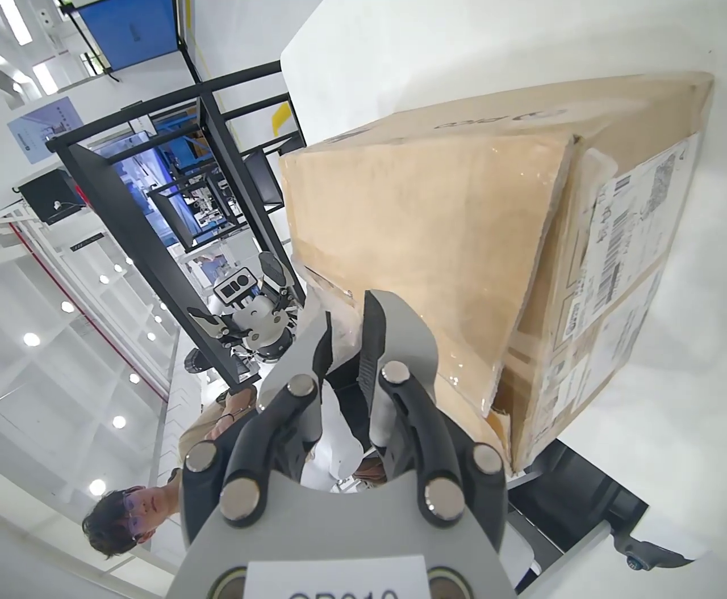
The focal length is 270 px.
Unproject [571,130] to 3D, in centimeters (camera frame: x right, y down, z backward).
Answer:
(6.4, -4.9, -7.6)

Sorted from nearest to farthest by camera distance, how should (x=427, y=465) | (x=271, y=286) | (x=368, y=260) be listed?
(x=427, y=465)
(x=368, y=260)
(x=271, y=286)

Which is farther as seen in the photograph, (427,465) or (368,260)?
(368,260)

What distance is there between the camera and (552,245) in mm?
94

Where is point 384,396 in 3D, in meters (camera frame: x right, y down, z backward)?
(0.008, 0.029, -0.078)

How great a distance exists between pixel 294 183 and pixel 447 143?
0.685ft

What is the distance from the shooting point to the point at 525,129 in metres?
0.09

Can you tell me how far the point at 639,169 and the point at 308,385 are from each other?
0.15 metres

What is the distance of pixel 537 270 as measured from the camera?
10.3 centimetres

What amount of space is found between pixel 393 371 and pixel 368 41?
16.35 inches

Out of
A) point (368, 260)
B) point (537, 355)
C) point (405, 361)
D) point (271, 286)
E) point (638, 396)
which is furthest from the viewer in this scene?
point (271, 286)

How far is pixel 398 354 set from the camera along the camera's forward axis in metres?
0.09

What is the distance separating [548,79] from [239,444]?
29.0 centimetres

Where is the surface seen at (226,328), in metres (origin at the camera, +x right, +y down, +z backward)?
(-0.164, 0.041, -0.348)

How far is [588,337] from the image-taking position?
0.495 feet

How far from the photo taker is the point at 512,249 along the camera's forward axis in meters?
0.10

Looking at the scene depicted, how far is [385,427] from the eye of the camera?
8.1cm

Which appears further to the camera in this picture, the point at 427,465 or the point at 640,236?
the point at 640,236

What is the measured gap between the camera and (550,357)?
0.13 m

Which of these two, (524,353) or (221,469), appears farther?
(524,353)

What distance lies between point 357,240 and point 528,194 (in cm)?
12.5

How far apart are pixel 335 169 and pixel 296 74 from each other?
0.47 metres

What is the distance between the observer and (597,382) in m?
0.21
